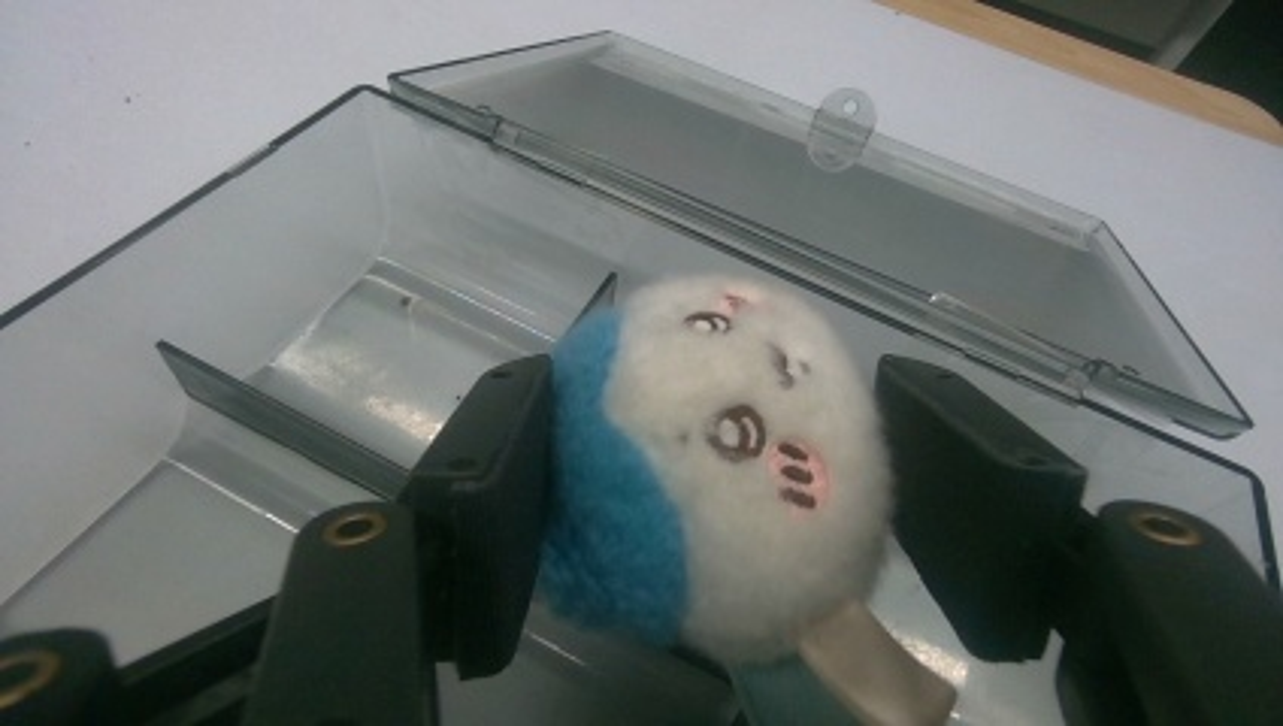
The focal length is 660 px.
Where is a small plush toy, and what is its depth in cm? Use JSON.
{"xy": [724, 479], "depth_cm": 7.2}
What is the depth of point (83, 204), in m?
0.159
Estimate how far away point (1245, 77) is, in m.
1.417
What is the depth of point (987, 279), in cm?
19.2
